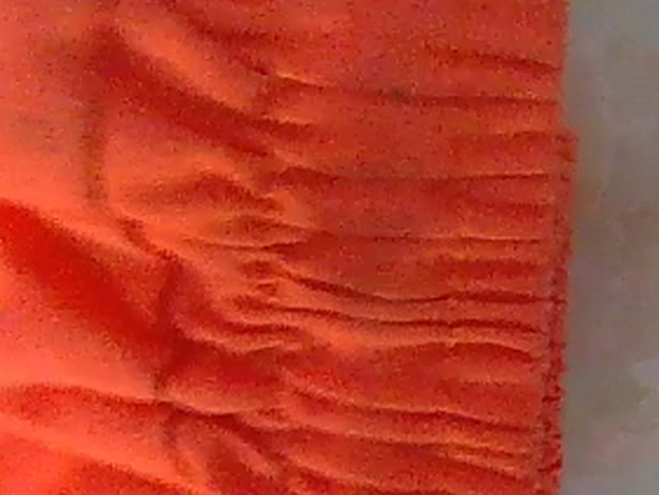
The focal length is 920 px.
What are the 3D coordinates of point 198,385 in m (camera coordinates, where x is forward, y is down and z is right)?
(0.109, 0.017, -0.016)

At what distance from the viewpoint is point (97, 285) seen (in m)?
0.12

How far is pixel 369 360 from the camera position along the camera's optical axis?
103 millimetres

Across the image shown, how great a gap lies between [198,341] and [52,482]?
0.119 feet

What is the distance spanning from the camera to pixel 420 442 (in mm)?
102

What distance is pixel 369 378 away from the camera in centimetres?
10.3

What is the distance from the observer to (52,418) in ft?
0.38

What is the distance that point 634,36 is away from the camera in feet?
0.43

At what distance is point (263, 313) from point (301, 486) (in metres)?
0.02

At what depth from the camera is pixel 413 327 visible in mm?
103

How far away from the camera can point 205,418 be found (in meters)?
0.11

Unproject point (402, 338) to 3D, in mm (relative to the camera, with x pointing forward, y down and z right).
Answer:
(103, 10, 8)

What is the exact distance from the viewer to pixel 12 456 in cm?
13.0

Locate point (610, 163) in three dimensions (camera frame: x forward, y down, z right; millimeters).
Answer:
(132, -12, 41)
